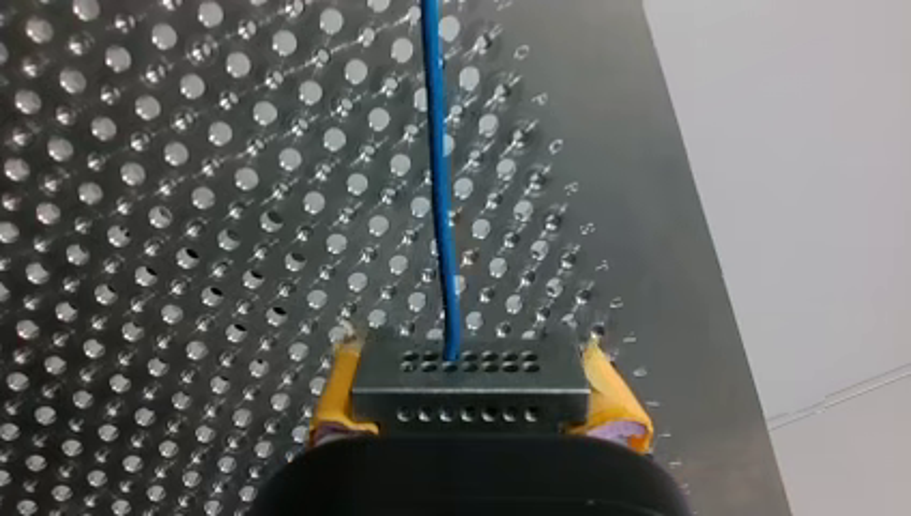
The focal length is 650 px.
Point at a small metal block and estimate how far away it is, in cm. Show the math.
Pixel: (510, 390)
Endpoints: (355, 383), (587, 383)
Size in pixels = 587 - 355 = 232 px
Physical size ~ 3.9 cm
Depth = focal length * physical size / size in pixels = 650 * 3.9 / 232 = 10.9 cm
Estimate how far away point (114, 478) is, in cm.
31.7
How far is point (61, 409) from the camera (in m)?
0.301
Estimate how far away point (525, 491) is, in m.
0.076
